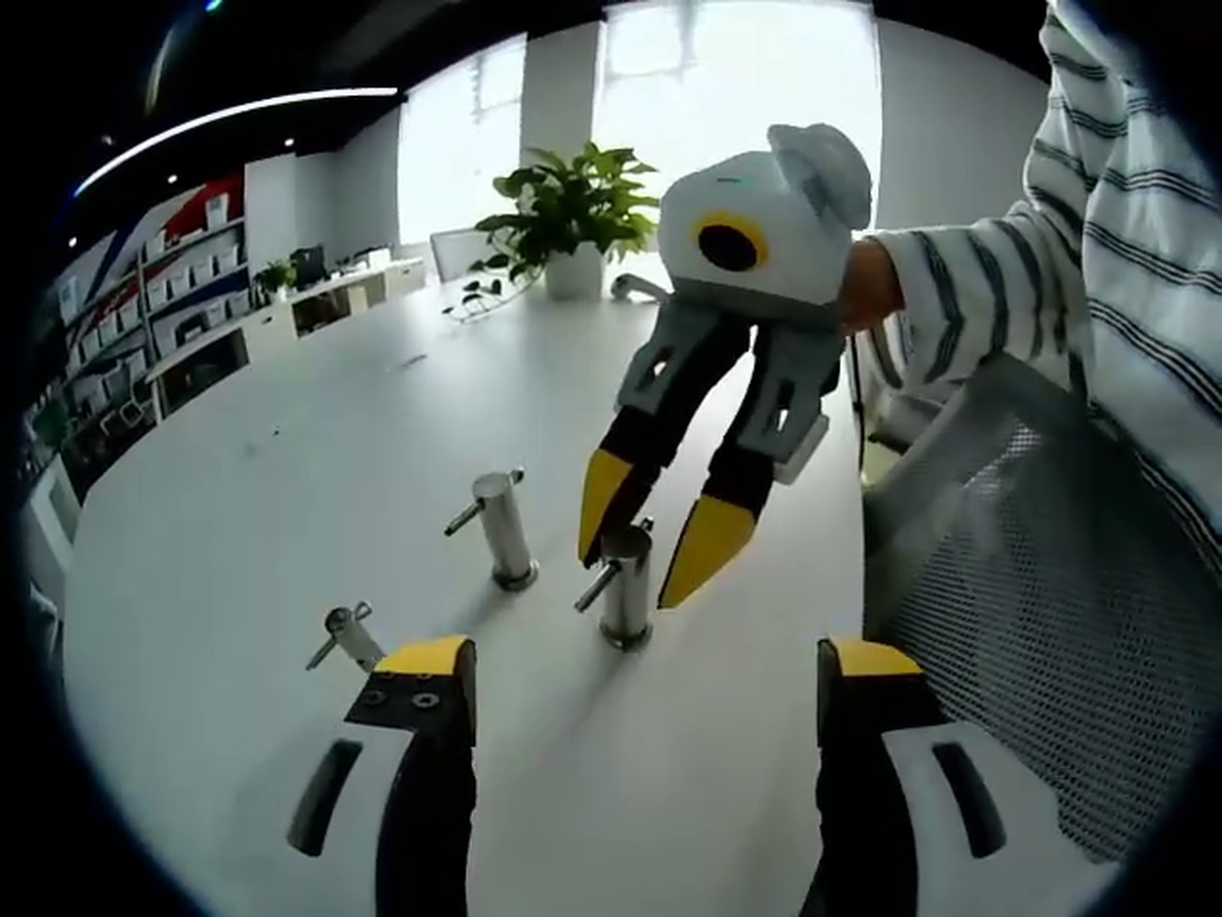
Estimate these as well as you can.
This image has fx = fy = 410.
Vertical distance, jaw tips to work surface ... 6.2 cm
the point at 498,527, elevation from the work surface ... 4.4 cm
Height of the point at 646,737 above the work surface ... 0.0 cm
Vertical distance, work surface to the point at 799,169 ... 20.4 cm
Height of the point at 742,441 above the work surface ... 9.9 cm
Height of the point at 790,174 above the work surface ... 20.0 cm
